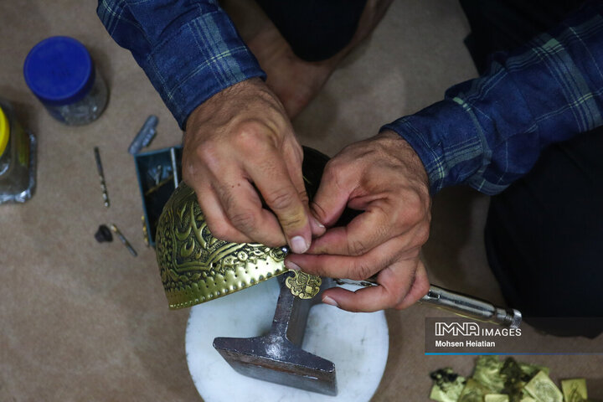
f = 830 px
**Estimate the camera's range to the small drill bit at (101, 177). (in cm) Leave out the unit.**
87.9

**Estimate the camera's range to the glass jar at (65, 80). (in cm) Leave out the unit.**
81.6

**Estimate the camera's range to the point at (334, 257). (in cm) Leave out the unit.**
56.4

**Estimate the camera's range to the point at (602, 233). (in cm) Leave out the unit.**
71.5

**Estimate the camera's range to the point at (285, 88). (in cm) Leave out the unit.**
89.4

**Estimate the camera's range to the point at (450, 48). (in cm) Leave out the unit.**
96.0

